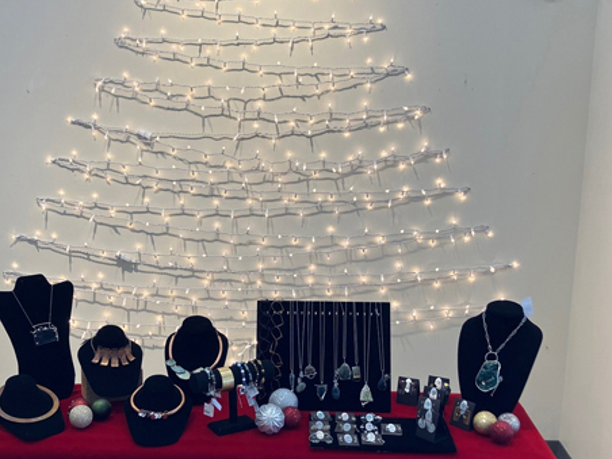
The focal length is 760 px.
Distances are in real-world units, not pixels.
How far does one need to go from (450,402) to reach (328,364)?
0.42m

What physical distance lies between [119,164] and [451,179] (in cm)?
139

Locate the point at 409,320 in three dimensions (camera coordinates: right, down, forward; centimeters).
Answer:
(44, 39, 326)

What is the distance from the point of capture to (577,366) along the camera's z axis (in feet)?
10.6

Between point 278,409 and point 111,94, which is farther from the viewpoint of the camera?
point 111,94

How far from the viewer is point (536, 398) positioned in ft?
11.2

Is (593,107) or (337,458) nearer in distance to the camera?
(337,458)

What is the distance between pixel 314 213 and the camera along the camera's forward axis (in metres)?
3.18

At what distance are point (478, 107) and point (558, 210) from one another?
0.56 m

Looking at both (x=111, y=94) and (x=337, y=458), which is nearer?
(x=337, y=458)

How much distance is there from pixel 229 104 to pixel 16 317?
1240 mm

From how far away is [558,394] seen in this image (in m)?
3.40

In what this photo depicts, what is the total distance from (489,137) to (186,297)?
1.43 meters

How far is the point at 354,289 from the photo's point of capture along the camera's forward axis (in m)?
3.23

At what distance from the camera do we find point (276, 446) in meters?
2.19

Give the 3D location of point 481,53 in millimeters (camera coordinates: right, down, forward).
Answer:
(699, -703, 3122)

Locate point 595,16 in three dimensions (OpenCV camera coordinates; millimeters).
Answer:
(1138, -837, 3117)

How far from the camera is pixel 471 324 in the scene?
243 centimetres

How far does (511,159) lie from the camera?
10.5 ft

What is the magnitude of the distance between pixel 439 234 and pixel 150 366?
1.38 m

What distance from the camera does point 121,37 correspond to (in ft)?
10.1
